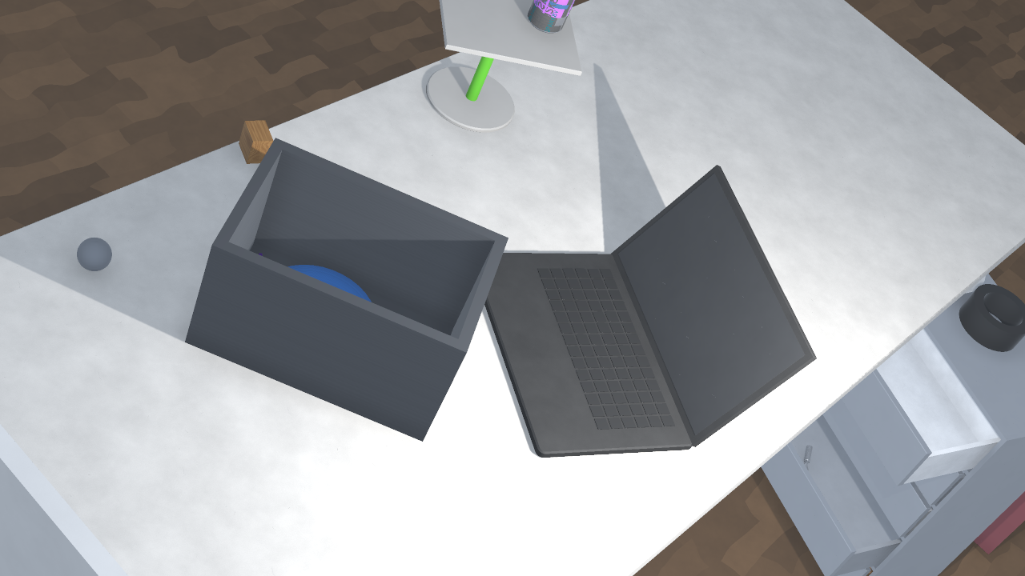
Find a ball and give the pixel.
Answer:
(94, 254)

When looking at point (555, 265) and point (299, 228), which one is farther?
point (555, 265)

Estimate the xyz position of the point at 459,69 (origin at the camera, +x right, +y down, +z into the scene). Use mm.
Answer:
(-80, -329, 2200)

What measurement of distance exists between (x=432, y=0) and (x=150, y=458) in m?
2.18

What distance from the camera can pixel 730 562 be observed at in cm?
271.7

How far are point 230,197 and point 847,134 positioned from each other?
1.09 m

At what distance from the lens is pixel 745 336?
183.6 centimetres

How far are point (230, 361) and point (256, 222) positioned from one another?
0.588ft

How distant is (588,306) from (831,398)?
0.36 metres

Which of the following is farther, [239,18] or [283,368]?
[239,18]

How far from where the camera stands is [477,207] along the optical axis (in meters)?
2.02

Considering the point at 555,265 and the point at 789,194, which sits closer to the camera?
the point at 555,265

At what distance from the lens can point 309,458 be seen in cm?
165.2

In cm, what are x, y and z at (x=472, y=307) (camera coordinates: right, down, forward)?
(-4.5, 2.2, 165.3)

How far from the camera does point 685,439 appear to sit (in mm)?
1848

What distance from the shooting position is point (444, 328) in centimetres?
184.8

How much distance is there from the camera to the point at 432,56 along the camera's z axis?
342.1 centimetres

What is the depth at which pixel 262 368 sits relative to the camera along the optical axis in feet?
5.58
